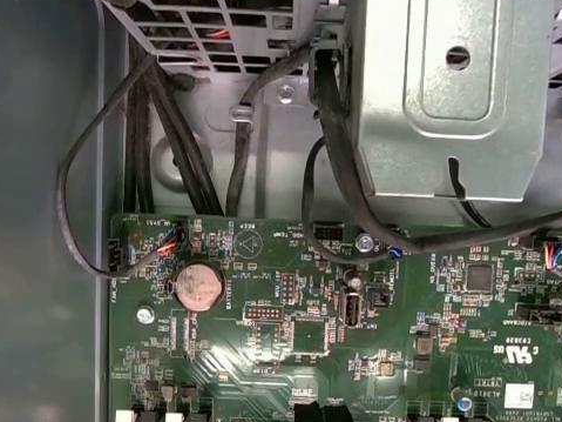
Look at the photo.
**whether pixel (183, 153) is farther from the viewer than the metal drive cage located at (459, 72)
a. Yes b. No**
a

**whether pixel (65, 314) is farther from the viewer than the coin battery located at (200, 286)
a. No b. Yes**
a

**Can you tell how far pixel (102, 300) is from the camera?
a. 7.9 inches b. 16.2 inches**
a

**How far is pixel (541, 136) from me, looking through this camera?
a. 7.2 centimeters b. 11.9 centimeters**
b

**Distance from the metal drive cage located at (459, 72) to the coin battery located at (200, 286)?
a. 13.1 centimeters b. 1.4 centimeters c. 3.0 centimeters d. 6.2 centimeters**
a

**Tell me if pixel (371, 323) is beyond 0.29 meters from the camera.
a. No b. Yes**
a

